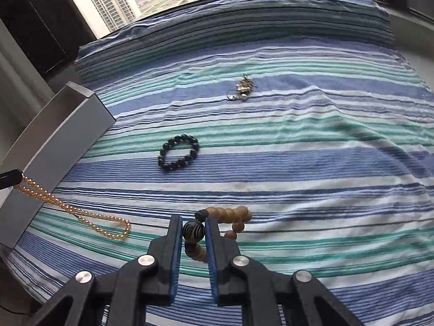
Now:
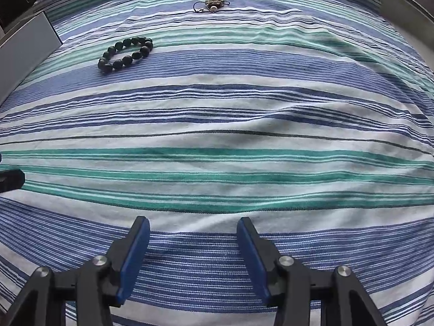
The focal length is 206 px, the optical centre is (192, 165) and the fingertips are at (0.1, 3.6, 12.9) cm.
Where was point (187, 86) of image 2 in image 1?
[227, 192]
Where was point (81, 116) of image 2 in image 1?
[153, 209]
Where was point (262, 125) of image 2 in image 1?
[273, 226]
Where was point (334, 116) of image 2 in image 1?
[326, 211]
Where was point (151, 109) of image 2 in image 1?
[203, 210]
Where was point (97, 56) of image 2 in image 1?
[154, 147]
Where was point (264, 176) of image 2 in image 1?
[271, 259]
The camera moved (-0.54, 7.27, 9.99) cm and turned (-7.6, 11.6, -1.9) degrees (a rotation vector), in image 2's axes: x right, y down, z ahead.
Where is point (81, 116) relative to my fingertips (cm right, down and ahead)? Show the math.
Match in image 1: (153, 209)
Lens distortion: too large to triangulate
Estimated depth ≈ 18.4 cm
Right of the camera ≈ -11.4 cm
Down from the camera ≈ -5.0 cm
Offset = (right, down, depth) − fingertips = (-11.4, -5.0, 18.4) − (0.1, 3.6, 12.9) = (-11.5, -8.6, 5.5) cm
Is that point where the fingertips would close? no
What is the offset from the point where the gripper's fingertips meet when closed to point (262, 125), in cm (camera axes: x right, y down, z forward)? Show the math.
Match in image 1: (273, 226)
Lens distortion: too large to triangulate
Estimated depth ≈ 14.6 cm
Right of the camera ≈ 5.2 cm
Down from the camera ≈ -3.0 cm
Offset = (right, down, depth) − fingertips = (5.2, -3.0, 14.6) − (0.1, 3.6, 12.9) = (5.1, -6.6, 1.7) cm
Is that point where the fingertips would close? no
